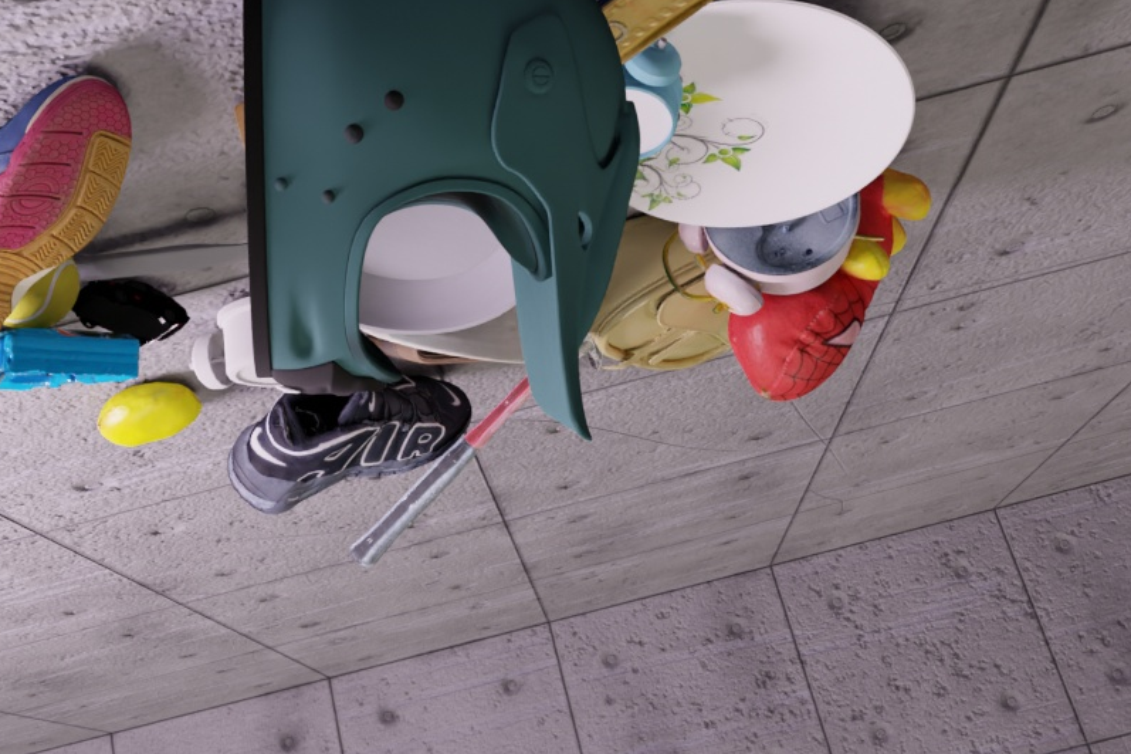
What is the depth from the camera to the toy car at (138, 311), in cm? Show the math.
Edges: (79, 289), (186, 324)
Actual span across the line of sight ~ 8.4 cm
Span in the image = sqrt((186 - 79)**2 + (324 - 289)**2) = 113 px
Focal length ~ 1300 px
Distance = focal length * actual span / span in the image = 1300 * 8.4 / 113 = 96.6 cm
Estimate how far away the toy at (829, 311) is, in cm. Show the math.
Edges: (744, 373), (930, 196)
Actual span across the line of sight ~ 21.3 cm
Span in the image = sqrt((930 - 744)**2 + (373 - 196)**2) = 257 px
Distance = focal length * actual span / span in the image = 1300 * 21.3 / 257 = 107.7 cm
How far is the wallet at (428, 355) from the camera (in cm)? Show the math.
Edges: (367, 334), (481, 361)
Actual span across the line of sight ~ 10.5 cm
Span in the image = sqrt((481 - 367)**2 + (361 - 334)**2) = 117 px
Distance = focal length * actual span / span in the image = 1300 * 10.5 / 117 = 116.7 cm
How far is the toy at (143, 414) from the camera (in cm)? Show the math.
Edges: (97, 427), (198, 399)
Actual span across the line of sight ~ 9.5 cm
Span in the image = sqrt((198 - 97)**2 + (427 - 399)**2) = 105 px
Distance = focal length * actual span / span in the image = 1300 * 9.5 / 105 = 117.6 cm
